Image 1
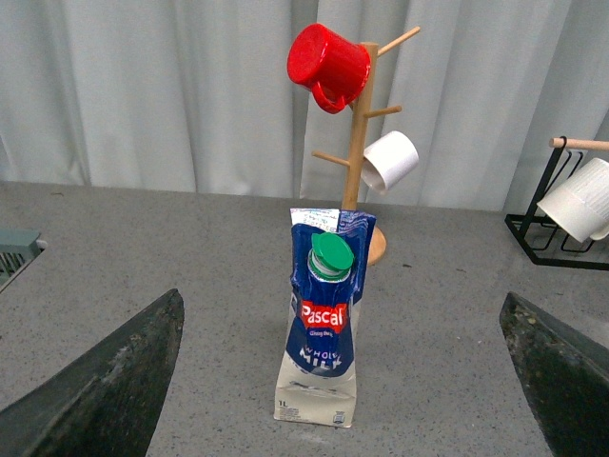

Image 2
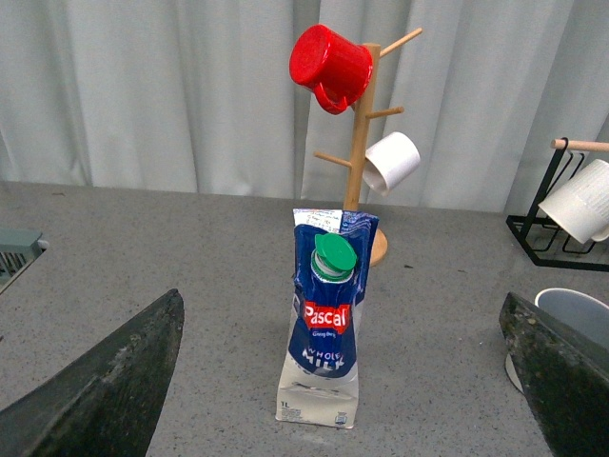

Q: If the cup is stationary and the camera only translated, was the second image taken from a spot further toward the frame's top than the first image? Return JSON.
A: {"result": "yes"}
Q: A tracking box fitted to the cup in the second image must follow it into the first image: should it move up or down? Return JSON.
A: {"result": "up"}
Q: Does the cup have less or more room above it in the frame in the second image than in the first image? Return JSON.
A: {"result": "more"}
